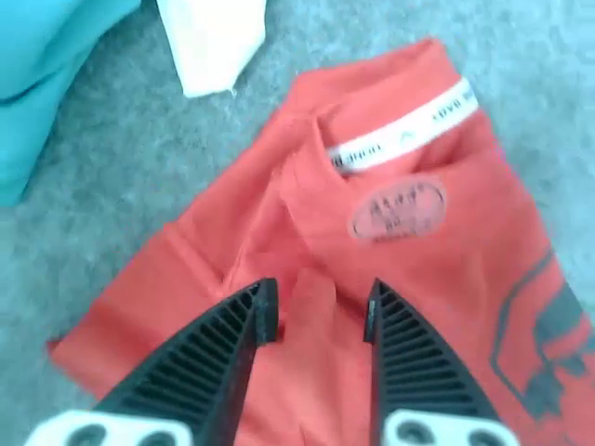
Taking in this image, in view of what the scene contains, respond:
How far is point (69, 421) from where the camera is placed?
0.07 m

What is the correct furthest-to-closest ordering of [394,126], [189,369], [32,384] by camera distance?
[32,384]
[394,126]
[189,369]

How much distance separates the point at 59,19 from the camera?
0.398 ft

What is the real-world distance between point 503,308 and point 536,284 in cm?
1.9

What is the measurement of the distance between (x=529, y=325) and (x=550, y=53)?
113mm

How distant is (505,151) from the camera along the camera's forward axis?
0.567 feet

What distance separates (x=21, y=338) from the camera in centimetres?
17.0

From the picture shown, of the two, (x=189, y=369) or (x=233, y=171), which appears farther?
(x=233, y=171)

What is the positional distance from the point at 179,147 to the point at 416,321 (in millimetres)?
107

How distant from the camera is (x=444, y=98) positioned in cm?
14.9

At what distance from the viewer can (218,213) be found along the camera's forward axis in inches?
6.36

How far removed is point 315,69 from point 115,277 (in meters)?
0.11

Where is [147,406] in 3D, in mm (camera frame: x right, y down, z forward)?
(-30, 34, 79)

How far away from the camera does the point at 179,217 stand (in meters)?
0.16

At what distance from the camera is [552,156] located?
6.91 inches

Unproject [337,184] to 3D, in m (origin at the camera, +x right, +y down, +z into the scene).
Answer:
(0.011, -0.014, 0.147)

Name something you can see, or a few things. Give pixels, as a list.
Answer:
- red shirt (418, 280)
